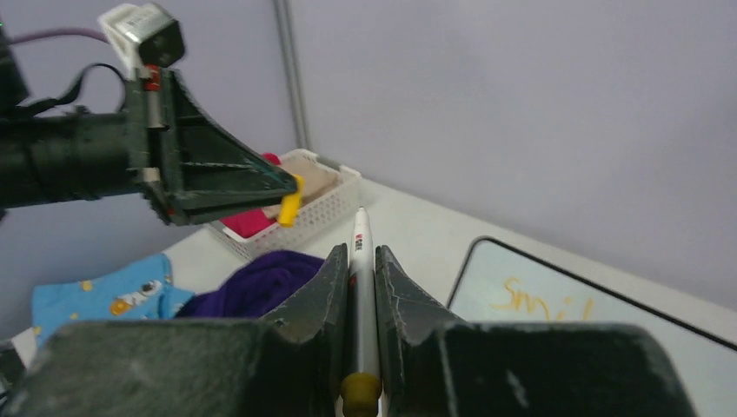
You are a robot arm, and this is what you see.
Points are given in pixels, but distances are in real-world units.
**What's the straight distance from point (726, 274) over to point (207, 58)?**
I get 0.968 meters.

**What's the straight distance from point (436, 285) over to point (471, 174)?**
I get 0.251 meters.

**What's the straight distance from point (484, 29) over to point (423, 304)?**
I get 0.636 meters.

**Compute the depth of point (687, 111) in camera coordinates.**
Approximately 0.501 meters.

